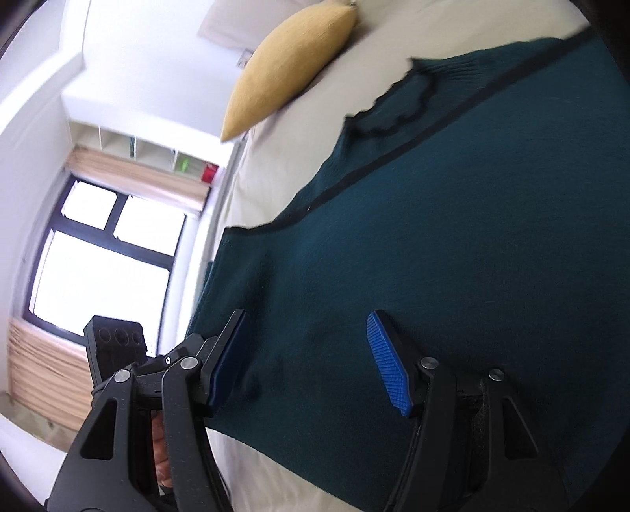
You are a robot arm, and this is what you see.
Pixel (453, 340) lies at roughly 10.2 cm from the camera.
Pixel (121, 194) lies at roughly 216.5 cm from the camera.
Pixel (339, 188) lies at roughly 20.9 cm from the camera.
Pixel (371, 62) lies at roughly 23.1 cm from the camera.
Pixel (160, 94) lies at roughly 148.1 cm from the camera.
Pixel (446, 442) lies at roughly 4.3 cm from the camera.
